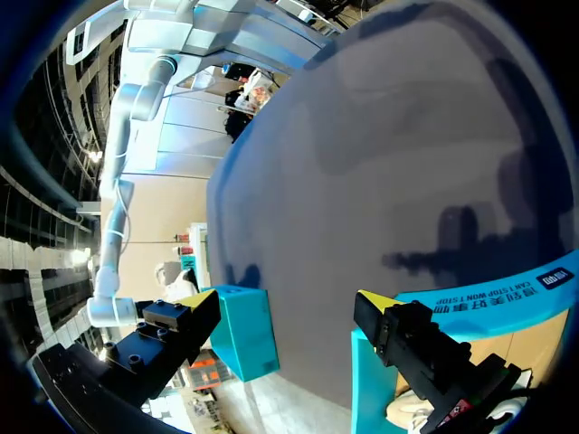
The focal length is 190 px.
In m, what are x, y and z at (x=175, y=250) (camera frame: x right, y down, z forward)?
(-1.162, 0.305, 1.730)

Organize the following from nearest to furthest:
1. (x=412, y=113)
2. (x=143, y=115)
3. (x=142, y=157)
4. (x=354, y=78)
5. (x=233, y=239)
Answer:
1. (x=412, y=113)
2. (x=354, y=78)
3. (x=143, y=115)
4. (x=233, y=239)
5. (x=142, y=157)

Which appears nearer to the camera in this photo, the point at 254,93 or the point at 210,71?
the point at 254,93

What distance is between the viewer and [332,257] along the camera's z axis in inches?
14.84

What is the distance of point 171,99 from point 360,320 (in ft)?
10.360

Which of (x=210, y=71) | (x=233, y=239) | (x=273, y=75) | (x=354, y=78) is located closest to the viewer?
(x=354, y=78)

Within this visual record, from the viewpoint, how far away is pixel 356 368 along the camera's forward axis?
162 mm

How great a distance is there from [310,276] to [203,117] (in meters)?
2.842

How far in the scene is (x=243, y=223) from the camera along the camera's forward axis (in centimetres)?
70.6

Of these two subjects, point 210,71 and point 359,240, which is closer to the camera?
point 359,240

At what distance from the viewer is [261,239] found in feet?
1.962

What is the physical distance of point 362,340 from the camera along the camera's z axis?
0.170m

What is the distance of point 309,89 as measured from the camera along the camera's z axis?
427 millimetres

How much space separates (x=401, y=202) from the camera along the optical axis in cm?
26.6

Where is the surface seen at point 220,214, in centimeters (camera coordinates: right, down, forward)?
(-34.4, -3.5, 93.2)

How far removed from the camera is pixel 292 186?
0.482 metres

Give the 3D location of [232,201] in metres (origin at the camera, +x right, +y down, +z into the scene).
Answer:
(-0.236, -0.088, 0.796)

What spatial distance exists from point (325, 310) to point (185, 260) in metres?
1.701

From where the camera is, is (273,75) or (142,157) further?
(273,75)

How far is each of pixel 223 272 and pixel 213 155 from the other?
204.5 centimetres

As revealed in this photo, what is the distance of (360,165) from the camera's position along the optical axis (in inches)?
12.85

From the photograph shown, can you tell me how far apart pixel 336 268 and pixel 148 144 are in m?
2.150

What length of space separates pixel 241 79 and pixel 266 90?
466 millimetres
